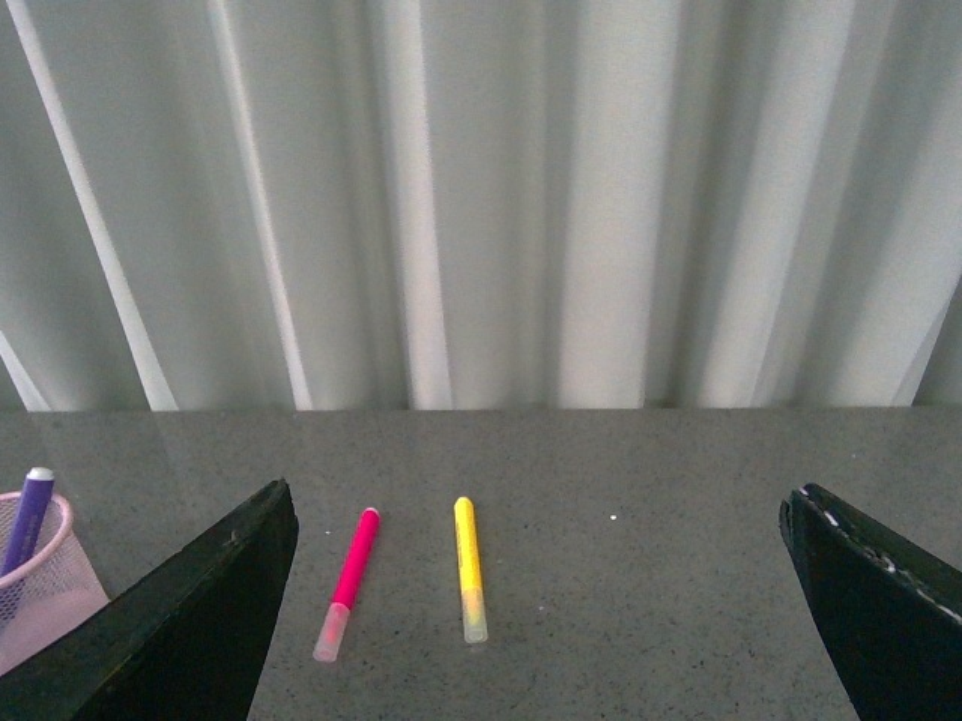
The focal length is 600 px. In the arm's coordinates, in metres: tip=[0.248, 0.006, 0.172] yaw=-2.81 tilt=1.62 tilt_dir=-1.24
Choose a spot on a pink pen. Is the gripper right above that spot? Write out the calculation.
Pink pen: at (349, 577)
Spot straight below the gripper: below the picture
Offset right in the picture ≈ -0.113 m
Offset up in the picture ≈ 0.240 m
Picture right, in the arm's axes = (cos(yaw), sin(yaw)) = (cos(-2.81), sin(-2.81)) = (-0.946, -0.326)
Picture up, in the arm's axes = (-sin(yaw), cos(yaw)) = (0.326, -0.946)
Move = offset right × picture right + offset up × picture up = -0.113 × (-0.946, -0.326) + 0.240 × (0.326, -0.946) = (0.185, -0.190) m
New position = tip + move = (0.248, 0.006) + (0.185, -0.190) = (0.433, -0.184) m
Distance to move = √(0.185² + (-0.190)²) = 0.265 m
Lined up (within 0.02 m)? 0.265 ≥ 0.02, so no
